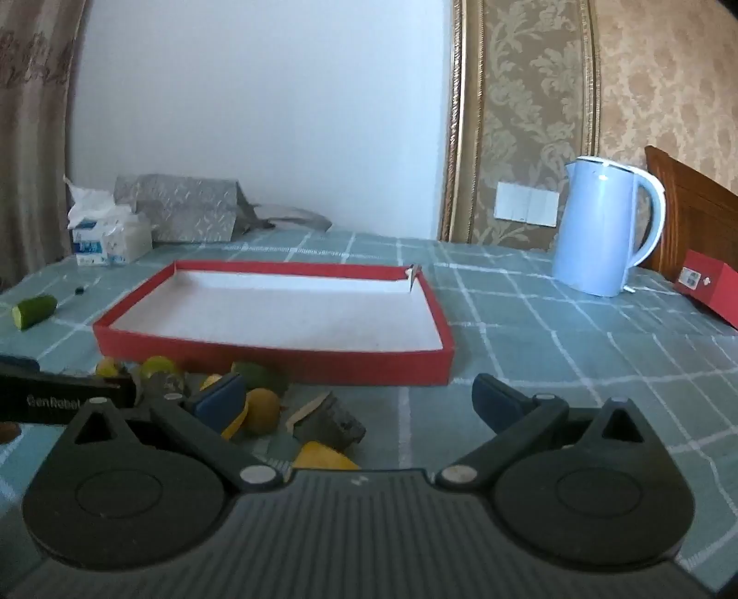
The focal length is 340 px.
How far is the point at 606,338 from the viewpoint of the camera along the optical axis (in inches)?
13.63

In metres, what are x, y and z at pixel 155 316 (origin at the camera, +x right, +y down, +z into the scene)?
(-0.223, 0.026, 0.331)

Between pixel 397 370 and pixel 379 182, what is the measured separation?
68.1cm

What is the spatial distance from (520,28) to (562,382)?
82.4cm

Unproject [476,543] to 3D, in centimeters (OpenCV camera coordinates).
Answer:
(1.7, 3.7, 3.9)

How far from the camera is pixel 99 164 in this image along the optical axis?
0.85 meters

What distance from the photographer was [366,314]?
37.5 centimetres

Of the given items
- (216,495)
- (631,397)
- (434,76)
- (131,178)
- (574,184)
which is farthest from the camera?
(434,76)

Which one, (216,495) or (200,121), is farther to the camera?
(200,121)

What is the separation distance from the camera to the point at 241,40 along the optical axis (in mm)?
714

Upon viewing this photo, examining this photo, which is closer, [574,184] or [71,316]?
[71,316]

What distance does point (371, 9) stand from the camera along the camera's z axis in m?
0.67

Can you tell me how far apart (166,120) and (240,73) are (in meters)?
0.26

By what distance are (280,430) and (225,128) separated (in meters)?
0.86

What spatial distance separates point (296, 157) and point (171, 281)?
1.817 feet

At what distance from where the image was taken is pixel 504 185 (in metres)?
0.74

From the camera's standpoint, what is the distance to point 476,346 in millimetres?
329

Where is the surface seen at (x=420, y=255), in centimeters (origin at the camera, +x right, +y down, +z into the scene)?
(11.0, -6.6, 60.7)

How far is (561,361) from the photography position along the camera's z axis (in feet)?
1.00

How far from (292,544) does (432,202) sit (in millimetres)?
885

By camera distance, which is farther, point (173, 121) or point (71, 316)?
point (173, 121)

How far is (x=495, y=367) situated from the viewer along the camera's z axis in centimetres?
29.4

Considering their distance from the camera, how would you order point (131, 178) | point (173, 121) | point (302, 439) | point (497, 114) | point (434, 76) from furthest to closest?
point (173, 121)
point (434, 76)
point (497, 114)
point (131, 178)
point (302, 439)
